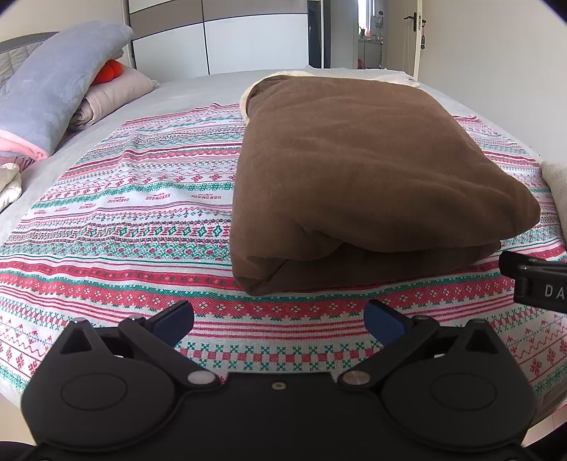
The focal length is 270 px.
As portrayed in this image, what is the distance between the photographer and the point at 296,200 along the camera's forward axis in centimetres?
20.1

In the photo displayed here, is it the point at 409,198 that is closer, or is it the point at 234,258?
the point at 409,198

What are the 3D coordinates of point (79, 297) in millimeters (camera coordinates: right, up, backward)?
(-208, -61, -221)

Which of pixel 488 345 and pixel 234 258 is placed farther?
pixel 234 258

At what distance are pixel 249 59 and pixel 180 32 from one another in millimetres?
685

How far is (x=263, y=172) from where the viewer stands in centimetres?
23.7

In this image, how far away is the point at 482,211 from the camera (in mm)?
174

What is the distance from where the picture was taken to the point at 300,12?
1.531m

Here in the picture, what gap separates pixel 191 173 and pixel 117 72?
1091 millimetres

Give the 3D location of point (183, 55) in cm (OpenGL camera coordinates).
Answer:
(-80.8, 161.5, -180.3)

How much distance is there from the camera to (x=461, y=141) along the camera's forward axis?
0.734ft

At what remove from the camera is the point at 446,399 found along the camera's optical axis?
45 mm

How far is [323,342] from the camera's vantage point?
190 millimetres

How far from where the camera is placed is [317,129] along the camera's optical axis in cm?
27.1

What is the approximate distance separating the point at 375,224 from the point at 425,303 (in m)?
0.090

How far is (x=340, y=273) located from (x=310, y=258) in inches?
1.28

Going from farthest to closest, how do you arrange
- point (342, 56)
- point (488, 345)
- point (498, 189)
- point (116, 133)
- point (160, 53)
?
point (342, 56) → point (160, 53) → point (116, 133) → point (498, 189) → point (488, 345)

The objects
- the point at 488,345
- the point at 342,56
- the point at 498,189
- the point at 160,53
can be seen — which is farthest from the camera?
the point at 342,56

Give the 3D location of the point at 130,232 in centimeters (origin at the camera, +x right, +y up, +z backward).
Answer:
(-17.8, 1.0, -29.2)

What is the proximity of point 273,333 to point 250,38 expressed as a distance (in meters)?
2.301

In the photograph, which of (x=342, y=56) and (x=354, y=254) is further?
(x=342, y=56)

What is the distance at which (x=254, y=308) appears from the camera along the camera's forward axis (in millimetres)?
215

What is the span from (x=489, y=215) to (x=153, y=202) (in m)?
0.386
